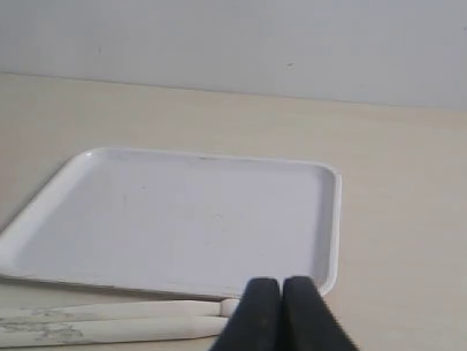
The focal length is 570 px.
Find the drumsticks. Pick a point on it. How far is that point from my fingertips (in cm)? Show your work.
Where the fingertips would meet: pixel (283, 322), depth ≈ 12.0 cm
Drumsticks: pixel (59, 322), depth ≈ 37.7 cm
Forward = object depth − fingertip depth = 37.7 − 12.0 = 25.7 cm
Right of the fingertips ≈ -14.4 cm
Down from the fingertips ≈ 7.2 cm
Straight-line distance = √(forward² + right² + down²) = √(25.7² + (-14.4)² + 7.2²) = 30.3 cm
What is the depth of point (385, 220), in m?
0.487
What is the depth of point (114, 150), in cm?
57.7
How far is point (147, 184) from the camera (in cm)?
52.9
